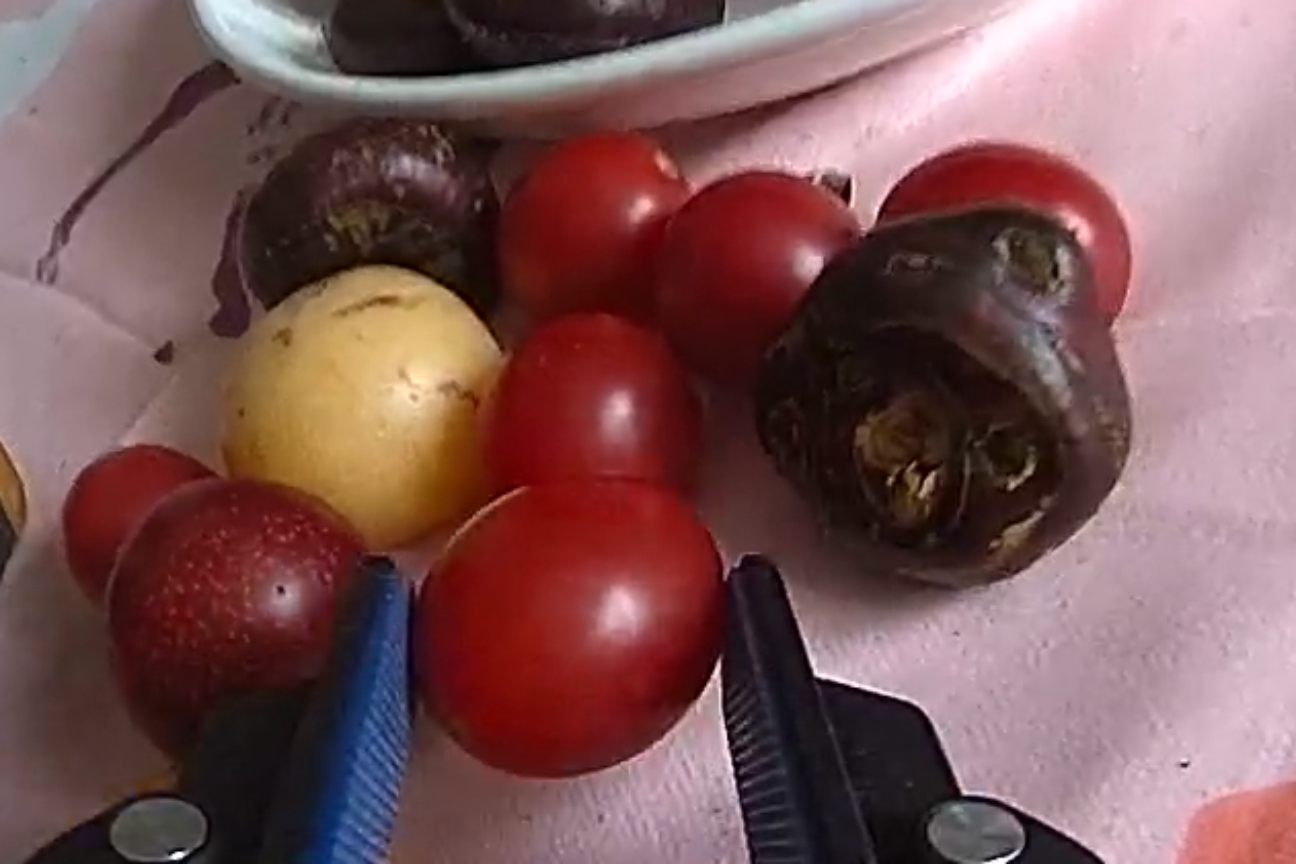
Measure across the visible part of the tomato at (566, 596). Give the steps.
Physical span ~ 2.9 cm
Edge pixels: (566, 481), (566, 774)
Apparent span = 774 - 481 = 293 px
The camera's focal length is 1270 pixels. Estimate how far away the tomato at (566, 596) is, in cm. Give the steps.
Distance = focal length * physical span / apparent span = 1270 * 2.9 / 293 = 12.6 cm
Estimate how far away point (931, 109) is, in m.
0.197
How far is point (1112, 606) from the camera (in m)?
0.130
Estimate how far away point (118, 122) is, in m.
0.323
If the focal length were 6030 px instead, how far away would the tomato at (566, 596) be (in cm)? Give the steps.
Distance = focal length * physical span / apparent span = 6030 * 2.9 / 293 = 59.7 cm
